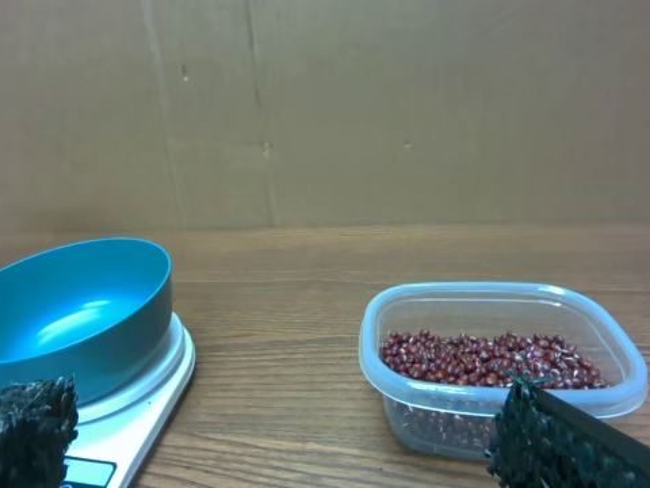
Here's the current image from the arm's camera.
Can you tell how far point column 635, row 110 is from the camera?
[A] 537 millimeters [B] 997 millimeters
A

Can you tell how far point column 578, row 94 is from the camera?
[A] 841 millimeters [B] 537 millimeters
B

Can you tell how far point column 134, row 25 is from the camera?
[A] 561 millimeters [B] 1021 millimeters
A

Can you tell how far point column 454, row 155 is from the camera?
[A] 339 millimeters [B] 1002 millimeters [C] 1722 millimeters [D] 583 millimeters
D

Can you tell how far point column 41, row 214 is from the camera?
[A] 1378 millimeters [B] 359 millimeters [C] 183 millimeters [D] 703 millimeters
D

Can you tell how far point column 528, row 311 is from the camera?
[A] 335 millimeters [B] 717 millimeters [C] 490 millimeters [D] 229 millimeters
A

